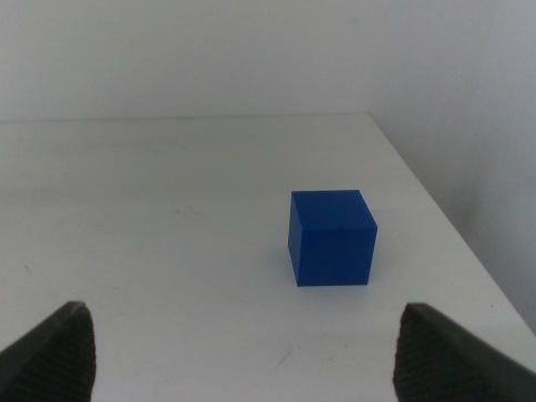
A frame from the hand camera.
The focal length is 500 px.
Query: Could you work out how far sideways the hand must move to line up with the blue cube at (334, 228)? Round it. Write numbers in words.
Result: Right by seven centimetres.
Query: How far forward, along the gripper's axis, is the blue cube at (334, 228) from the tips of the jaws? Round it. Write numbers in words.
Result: Twenty-one centimetres.
